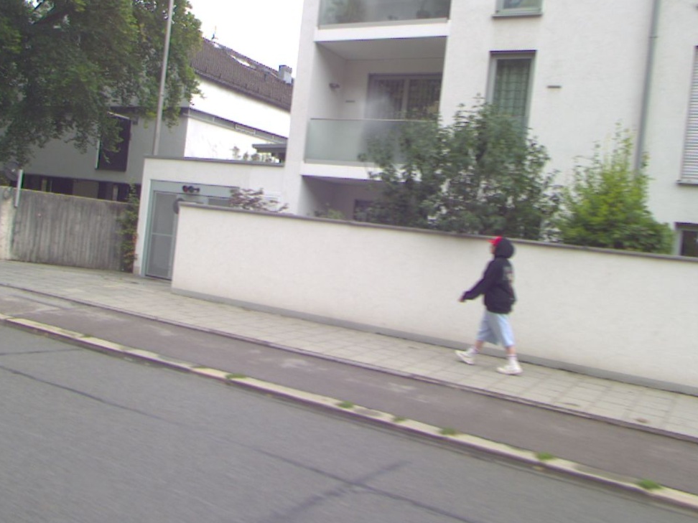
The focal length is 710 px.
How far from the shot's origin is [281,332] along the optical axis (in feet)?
32.9

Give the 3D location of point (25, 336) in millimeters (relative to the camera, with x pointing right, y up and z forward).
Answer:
(-3865, -858, 8322)

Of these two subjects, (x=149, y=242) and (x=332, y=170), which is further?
(x=149, y=242)

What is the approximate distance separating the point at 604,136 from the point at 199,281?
7.61 m

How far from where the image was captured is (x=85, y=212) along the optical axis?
17279mm

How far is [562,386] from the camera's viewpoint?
8.51 m

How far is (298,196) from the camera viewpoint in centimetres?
1581

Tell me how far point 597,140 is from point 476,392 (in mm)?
6740

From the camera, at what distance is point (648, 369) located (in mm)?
9128

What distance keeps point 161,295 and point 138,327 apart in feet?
9.70

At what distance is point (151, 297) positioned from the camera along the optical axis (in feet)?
39.6

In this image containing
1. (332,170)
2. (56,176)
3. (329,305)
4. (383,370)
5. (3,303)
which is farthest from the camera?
(56,176)

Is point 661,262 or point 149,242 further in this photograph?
point 149,242

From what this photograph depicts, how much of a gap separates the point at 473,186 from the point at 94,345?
22.3 feet

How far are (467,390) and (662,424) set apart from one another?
1940 millimetres

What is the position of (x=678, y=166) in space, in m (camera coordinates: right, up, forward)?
(5.54, 1.56, 12.18)

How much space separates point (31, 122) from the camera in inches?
741

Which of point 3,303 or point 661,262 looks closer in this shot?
point 661,262

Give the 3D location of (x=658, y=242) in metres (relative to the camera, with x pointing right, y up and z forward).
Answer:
(4.01, 0.24, 9.41)

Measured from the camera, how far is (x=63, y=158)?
3025 cm

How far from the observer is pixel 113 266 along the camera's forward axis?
718 inches

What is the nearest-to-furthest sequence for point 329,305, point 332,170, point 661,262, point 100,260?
1. point 661,262
2. point 329,305
3. point 332,170
4. point 100,260

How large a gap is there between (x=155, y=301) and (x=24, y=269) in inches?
167
